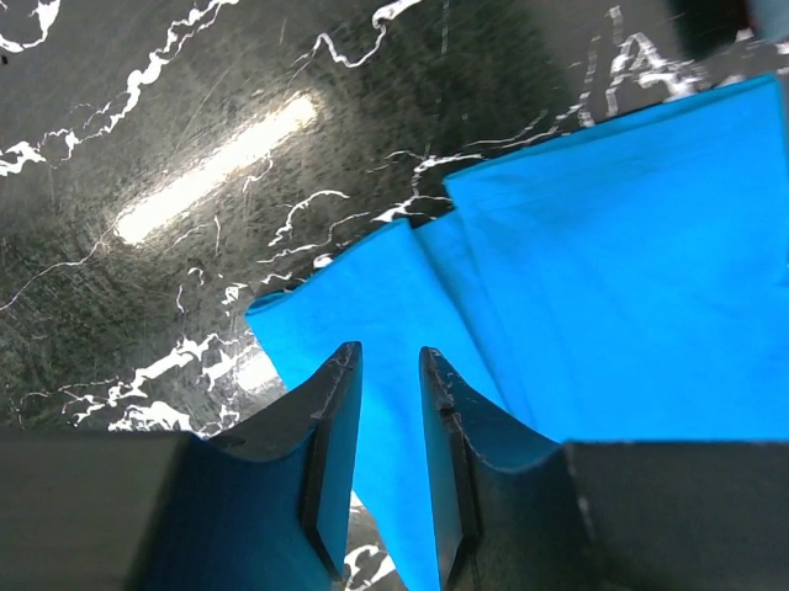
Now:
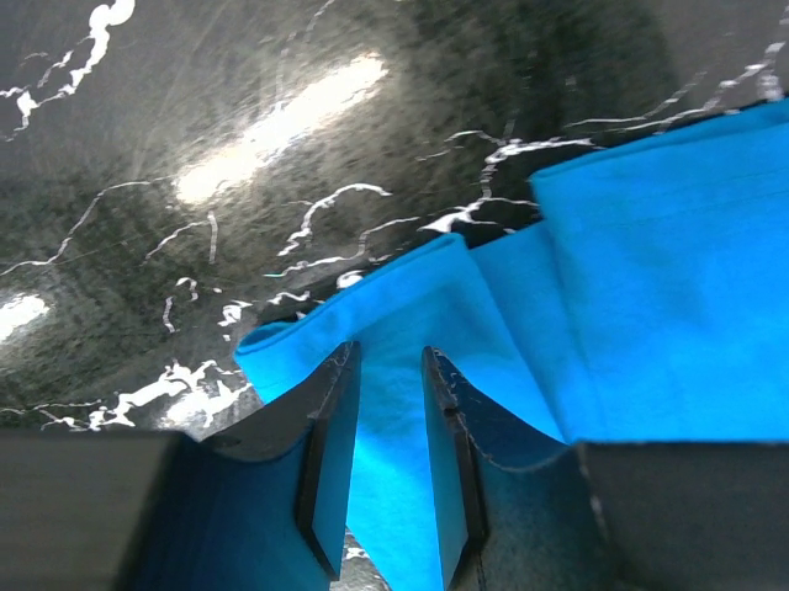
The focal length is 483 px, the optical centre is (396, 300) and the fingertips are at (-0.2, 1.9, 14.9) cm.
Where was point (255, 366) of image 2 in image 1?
[260, 324]
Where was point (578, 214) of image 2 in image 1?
[479, 205]
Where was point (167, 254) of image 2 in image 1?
[180, 250]
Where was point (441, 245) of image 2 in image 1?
[391, 227]
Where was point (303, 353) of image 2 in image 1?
[297, 314]
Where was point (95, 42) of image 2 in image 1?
[130, 95]
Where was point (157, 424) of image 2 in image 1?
[167, 392]
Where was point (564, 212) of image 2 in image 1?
[469, 204]
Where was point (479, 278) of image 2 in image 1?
[420, 251]
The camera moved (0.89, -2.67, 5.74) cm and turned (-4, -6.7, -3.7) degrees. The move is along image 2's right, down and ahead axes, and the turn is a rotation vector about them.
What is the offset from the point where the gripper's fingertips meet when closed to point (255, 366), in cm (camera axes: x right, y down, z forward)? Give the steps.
Same point in image 1: (260, 324)
Lens distortion: small
Corrected for the turn = (260, 324) rotated by (4, 6.7, 3.7) degrees = (319, 283)
Disparity in y = 283 − 366 = -83 px
Pixels from centre = 283 − 300 = -17 px
Depth = (focal length × move down − pixels from centre × move ahead) / disparity = (483 × (-2.67) − (-17) × 5.74) / (-83) = (-1289.61 − (-97.58)) / (-83) = -1192.03 / (-83) = 14.4 cm
Right of the camera = (x − centre x) × depth / focal length = (255 − 396) × 14.4 / 483 = -4.2 cm
Down from the camera = (y − centre y) × depth / focal length = (366 − 300) × 14.4 / 483 = 2.0 cm
From the fingertips = (right, down, depth) − fingertips = (-4.2, 2.0, 14.4) − (-0.2, 1.9, 14.9) = (-4.0, 0.1, -0.5) cm
If I closed now, would that point be between the fingertips? maybe
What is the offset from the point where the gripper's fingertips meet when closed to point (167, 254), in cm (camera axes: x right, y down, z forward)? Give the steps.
Same point in image 1: (180, 250)
Lens distortion: small
Corrected for the turn = (180, 250) rotated by (4, 6.7, 3.7) degrees = (247, 207)
Disparity in x = 247 − 167 = 80 px
Pixels from centre = 247 − 396 = -149 px
Depth = (focal length × move right − pixels from centre × move ahead) / disparity = (483 × 0.89 − (-149) × 5.74) / 80 = (429.87 − (-855.26)) / 80 = 1285.13 / 80 = 16.1 cm
Right of the camera = (x − centre x) × depth / focal length = (167 − 396) × 16.1 / 483 = -7.6 cm
Down from the camera = (y − centre y) × depth / focal length = (254 − 300) × 16.1 / 483 = -1.5 cm
From the fingertips = (right, down, depth) − fingertips = (-7.6, -1.5, 16.1) − (-0.2, 1.9, 14.9) = (-7.4, -3.4, 1.2) cm
If I closed now, would that point be between the fingertips? no
